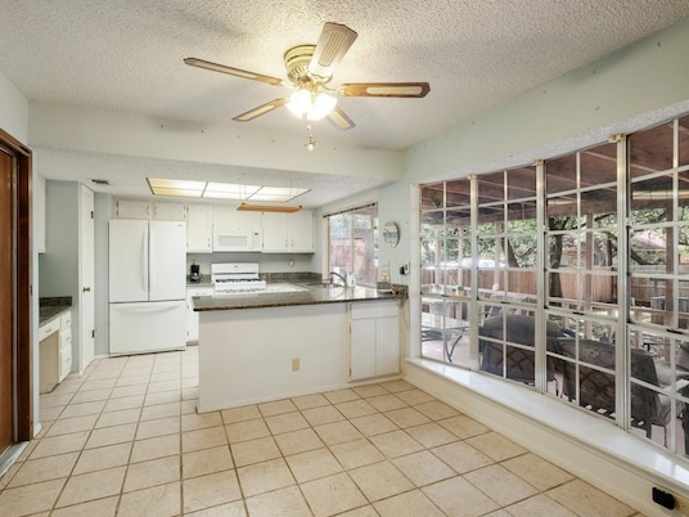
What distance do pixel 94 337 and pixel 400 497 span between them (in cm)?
411

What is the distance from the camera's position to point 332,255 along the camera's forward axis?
19.1 ft

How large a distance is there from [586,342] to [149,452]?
3020mm

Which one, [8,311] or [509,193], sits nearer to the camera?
[8,311]

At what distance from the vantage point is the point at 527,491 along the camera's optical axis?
2012 mm

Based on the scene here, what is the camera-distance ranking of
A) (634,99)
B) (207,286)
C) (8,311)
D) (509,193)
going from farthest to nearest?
(207,286) → (509,193) → (8,311) → (634,99)

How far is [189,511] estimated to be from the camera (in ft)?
5.96

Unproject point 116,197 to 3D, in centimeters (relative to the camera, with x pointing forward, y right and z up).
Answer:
(465, -303, 81)

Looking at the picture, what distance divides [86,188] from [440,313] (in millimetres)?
4091

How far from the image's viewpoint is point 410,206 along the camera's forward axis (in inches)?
143

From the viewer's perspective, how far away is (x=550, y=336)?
2677 mm

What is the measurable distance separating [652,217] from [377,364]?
2506mm

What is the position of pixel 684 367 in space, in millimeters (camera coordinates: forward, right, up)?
(2134, 1970, -630)

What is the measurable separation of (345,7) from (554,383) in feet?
9.34

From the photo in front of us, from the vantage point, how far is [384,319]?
12.2 feet

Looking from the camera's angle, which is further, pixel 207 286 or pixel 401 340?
pixel 207 286

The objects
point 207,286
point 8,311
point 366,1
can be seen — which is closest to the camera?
point 366,1

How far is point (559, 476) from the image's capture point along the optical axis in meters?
2.15

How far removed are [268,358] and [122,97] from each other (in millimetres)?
2326

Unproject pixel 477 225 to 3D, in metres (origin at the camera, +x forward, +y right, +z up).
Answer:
(3.19, 1.17, 0.29)

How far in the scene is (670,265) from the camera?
1987 mm

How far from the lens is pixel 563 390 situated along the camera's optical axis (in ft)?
8.61

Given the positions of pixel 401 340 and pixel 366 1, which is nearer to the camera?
pixel 366 1
